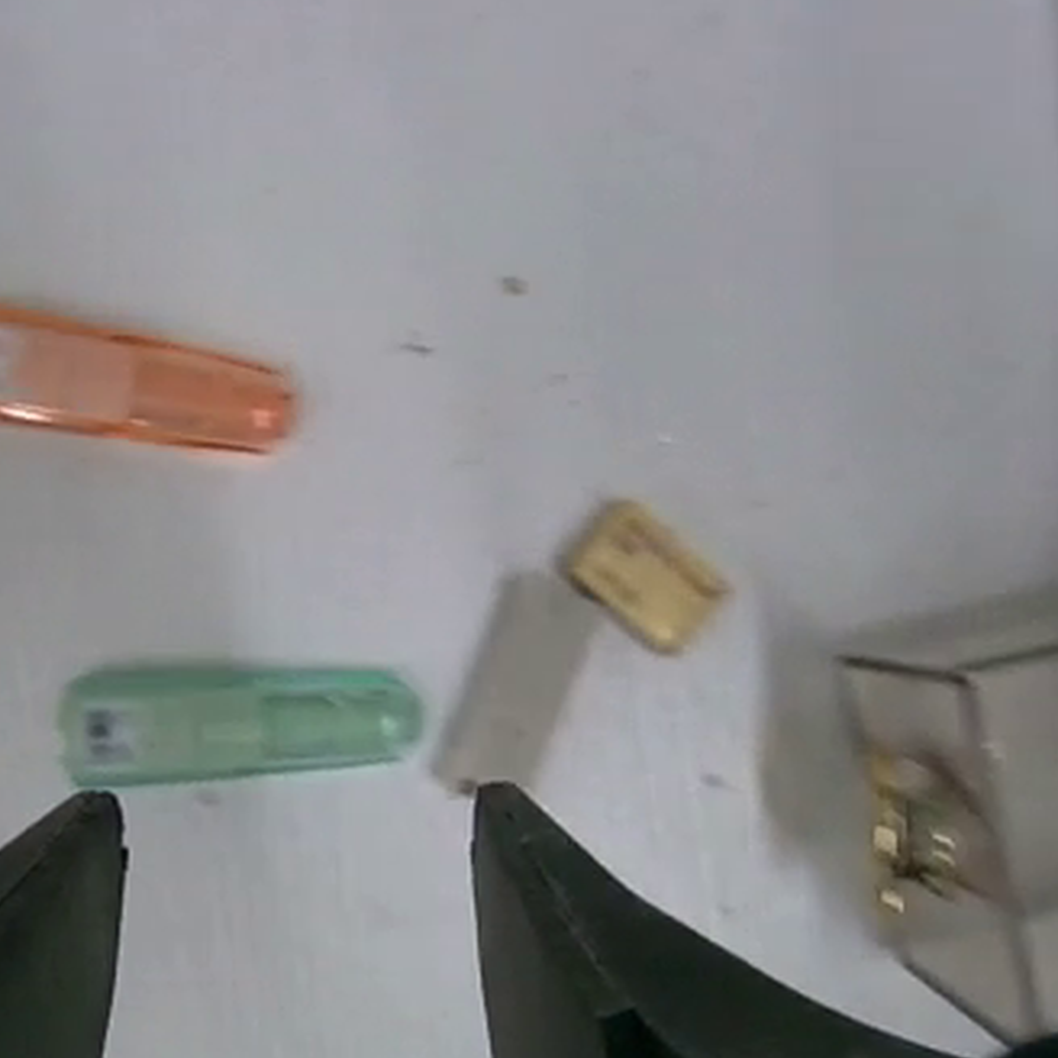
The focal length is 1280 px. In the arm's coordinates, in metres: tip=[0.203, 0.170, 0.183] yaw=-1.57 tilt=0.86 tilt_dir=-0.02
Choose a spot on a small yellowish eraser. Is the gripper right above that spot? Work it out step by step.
Small yellowish eraser: at (633, 566)
Going straight down, the gripper lands at: (308, 725)
Gap right in the picture ~ 0.076 m
Gap up in the picture ~ 0.037 m
Picture right, in the arm's axes = (cos(yaw), sin(yaw)) = (cos(-1.57), sin(-1.57)) = (0.001, -1.000)
Picture up, in the arm's axes = (-sin(yaw), cos(yaw)) = (1.000, 0.001)
Move = gap right * picture right + gap up * picture up = 0.076 * (0.001, -1.000) + 0.037 * (1.000, 0.001) = (0.037, -0.076) m
New position = tip + move = (0.203, 0.170) + (0.037, -0.076) = (0.240, 0.094) m
Distance to move = sqrt(0.037**2 + (-0.076)**2) = 0.085 m
Lined up (within 0.02 m)? 0.085 >= 0.02, so no
